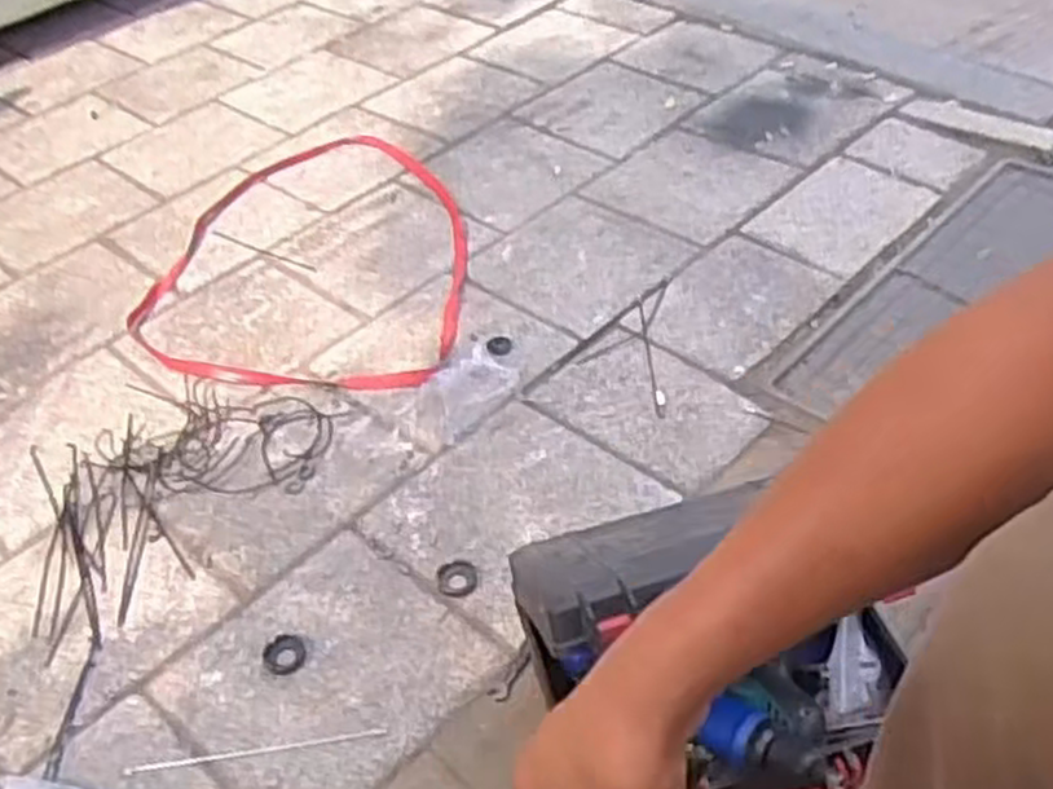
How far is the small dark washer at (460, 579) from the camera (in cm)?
99.1
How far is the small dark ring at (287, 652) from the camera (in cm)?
93.9
